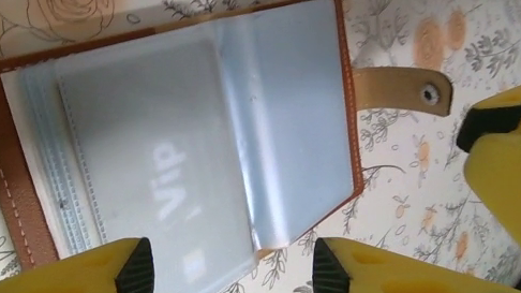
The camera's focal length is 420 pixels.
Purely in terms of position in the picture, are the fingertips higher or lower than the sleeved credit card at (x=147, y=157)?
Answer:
Lower.
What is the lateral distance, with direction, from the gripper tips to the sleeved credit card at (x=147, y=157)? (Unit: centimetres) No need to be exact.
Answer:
3cm left.
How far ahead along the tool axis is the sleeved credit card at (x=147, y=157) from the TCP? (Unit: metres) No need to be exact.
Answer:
~0.04m.
